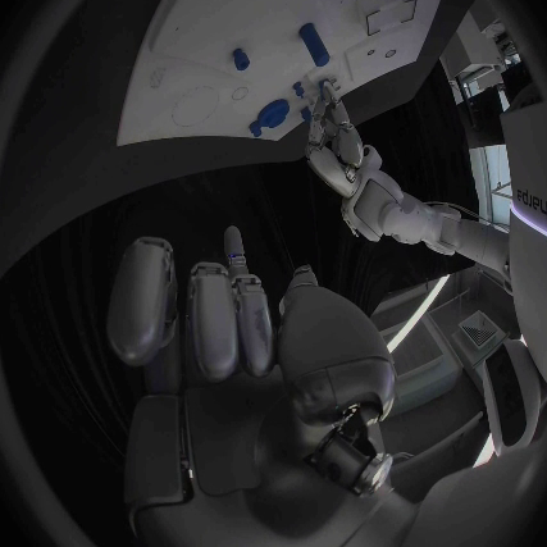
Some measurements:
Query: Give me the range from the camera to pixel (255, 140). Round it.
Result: 14 in, roughly.
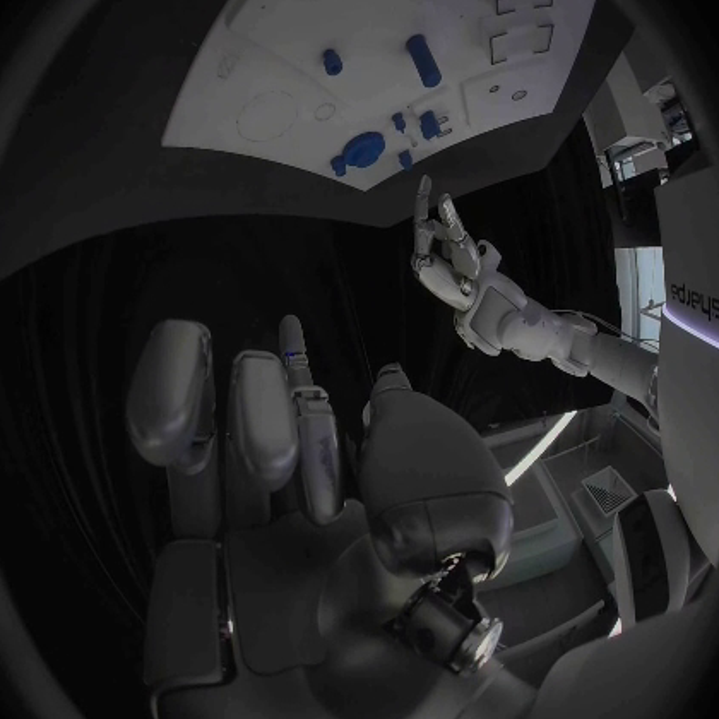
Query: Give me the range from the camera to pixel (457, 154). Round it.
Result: 15 in, roughly.
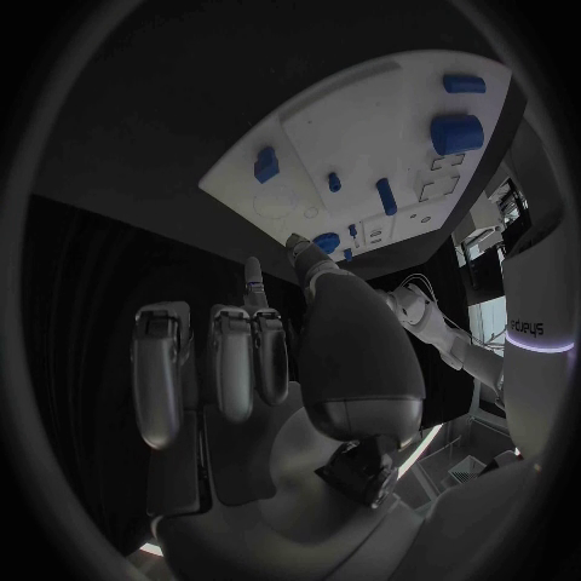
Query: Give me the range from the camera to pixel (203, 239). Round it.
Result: 10 in, roughly.
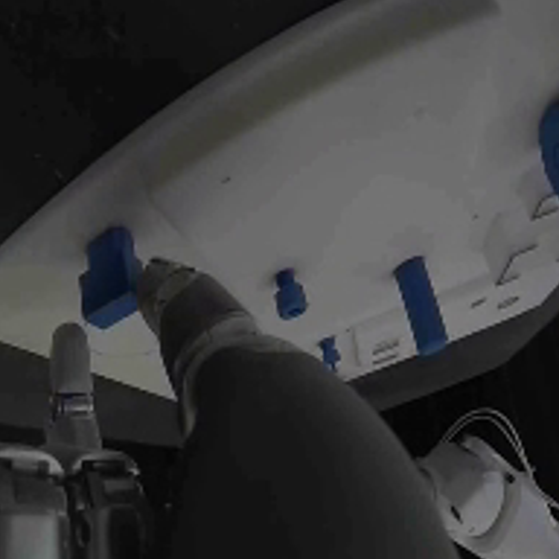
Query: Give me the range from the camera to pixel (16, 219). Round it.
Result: 5 in, roughly.
